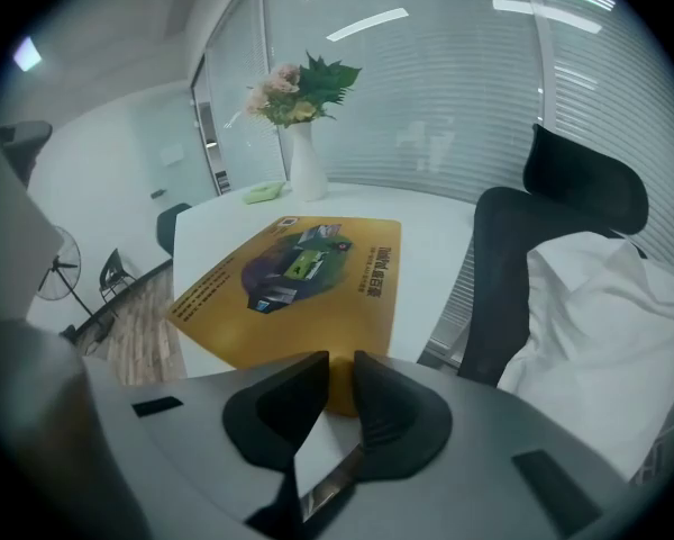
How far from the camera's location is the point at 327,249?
0.23 m

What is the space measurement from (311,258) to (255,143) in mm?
1167

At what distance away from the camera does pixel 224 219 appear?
411mm

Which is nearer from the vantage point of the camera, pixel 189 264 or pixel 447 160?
pixel 189 264

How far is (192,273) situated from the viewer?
0.21 m

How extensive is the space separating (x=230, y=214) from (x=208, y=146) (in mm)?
2420

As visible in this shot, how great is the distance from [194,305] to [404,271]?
0.799ft

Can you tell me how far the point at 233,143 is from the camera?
1078 mm

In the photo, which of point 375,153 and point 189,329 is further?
point 375,153

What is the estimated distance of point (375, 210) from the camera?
0.34 m

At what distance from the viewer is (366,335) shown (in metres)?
0.13

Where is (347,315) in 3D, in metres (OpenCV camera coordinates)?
(0.009, 0.039, 0.142)

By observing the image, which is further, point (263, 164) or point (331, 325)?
point (263, 164)

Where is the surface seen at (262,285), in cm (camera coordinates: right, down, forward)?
(-8.4, 1.7, 18.3)

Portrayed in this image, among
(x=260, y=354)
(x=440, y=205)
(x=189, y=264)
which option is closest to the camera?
(x=260, y=354)

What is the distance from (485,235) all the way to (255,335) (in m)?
0.33

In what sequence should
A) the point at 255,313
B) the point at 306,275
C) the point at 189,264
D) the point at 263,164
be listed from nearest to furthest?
1. the point at 255,313
2. the point at 306,275
3. the point at 189,264
4. the point at 263,164

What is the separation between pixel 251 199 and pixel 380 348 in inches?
23.08

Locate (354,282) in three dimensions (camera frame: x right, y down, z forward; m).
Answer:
(0.018, 0.013, 0.174)

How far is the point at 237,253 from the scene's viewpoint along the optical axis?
246mm

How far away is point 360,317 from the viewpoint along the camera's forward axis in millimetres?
140

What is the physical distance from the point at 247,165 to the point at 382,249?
138.6cm

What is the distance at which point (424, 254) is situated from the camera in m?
0.20
